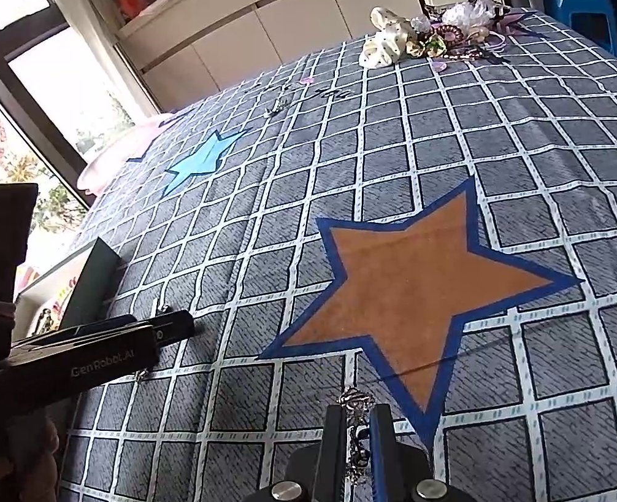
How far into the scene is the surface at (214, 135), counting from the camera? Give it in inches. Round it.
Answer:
about 19 inches
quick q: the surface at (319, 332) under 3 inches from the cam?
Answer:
no
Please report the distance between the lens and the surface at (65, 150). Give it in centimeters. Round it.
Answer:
about 116 centimeters
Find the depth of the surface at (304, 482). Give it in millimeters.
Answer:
about 75 millimeters
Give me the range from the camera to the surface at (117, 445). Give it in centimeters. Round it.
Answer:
about 20 centimeters
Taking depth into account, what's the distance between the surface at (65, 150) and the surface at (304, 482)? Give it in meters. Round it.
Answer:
about 1.48 meters
